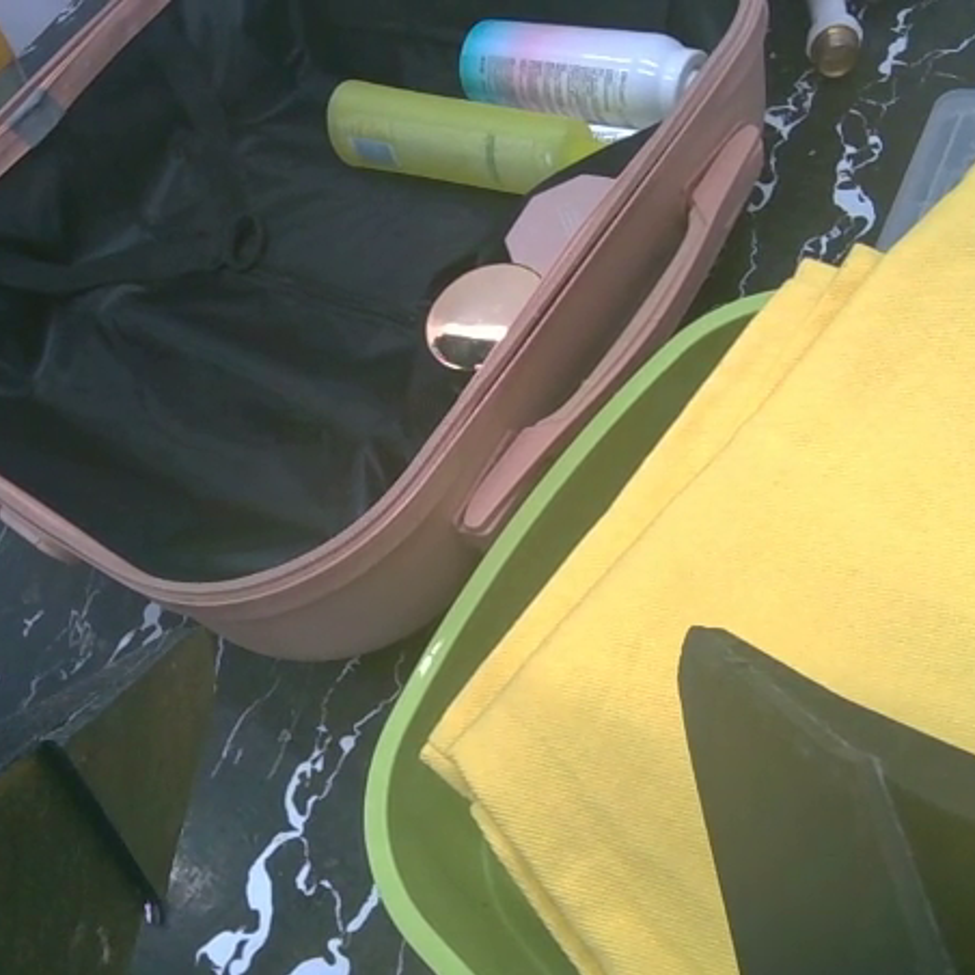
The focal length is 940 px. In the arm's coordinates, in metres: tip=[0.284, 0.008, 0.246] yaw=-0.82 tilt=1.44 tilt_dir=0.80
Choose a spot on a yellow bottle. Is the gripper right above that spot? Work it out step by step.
Yellow bottle: at (419, 134)
Spot straight below the gripper: (590, 827)
Gap right in the image ≈ -0.069 m
Gap up in the image ≈ 0.385 m
Image right, in the arm's axes = (cos(yaw), sin(yaw)) = (cos(-0.82), sin(-0.82)) = (0.682, -0.731)
Image up, in the arm's axes = (-sin(yaw), cos(yaw)) = (0.731, 0.682)
Move = gap right * image right + gap up * image up = -0.069 * (0.682, -0.731) + 0.385 * (0.731, 0.682) = (0.234, 0.313) m
New position = tip + move = (0.284, 0.008) + (0.234, 0.313) = (0.518, 0.321) m
Length of the move = sqrt(0.234^2 + 0.313^2) = 0.391 m
Lined up (within 0.02 m)? 0.391 >= 0.02, so no
